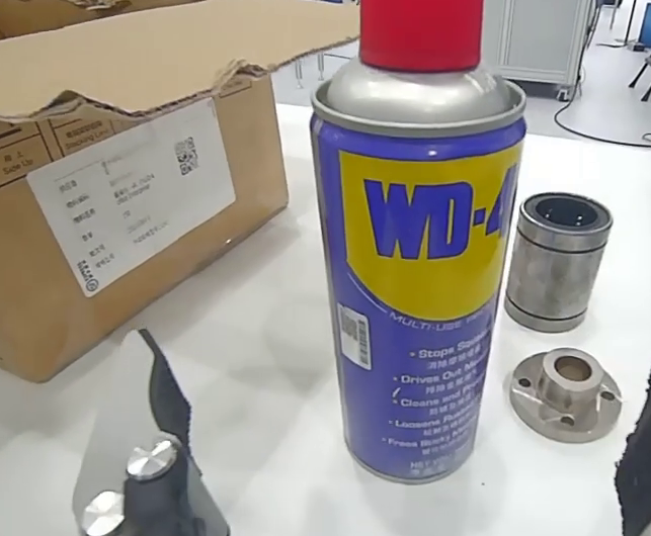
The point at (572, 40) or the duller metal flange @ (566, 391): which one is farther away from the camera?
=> The point at (572, 40).
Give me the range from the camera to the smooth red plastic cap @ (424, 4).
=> 11.6 centimeters.
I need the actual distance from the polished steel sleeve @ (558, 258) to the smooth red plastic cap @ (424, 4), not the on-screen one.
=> 17.7 centimeters.
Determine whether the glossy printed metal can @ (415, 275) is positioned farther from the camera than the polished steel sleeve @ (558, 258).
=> No.
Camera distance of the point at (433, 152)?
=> 12.0 centimeters.
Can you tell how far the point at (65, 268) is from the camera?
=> 28.1 centimeters.
